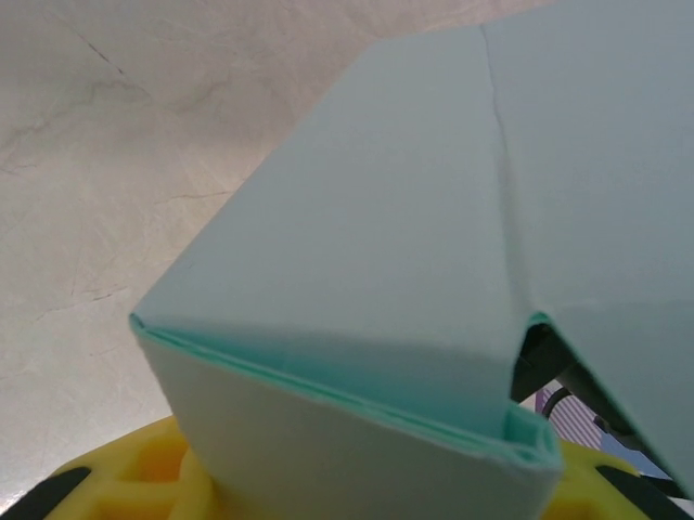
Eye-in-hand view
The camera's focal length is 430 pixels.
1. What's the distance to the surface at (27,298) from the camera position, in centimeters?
18.5cm
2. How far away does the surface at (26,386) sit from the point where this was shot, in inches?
7.4in
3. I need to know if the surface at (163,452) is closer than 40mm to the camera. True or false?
false
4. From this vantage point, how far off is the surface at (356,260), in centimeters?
6.3cm
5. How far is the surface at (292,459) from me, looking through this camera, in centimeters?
5.7cm
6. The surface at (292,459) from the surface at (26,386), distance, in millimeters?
189mm
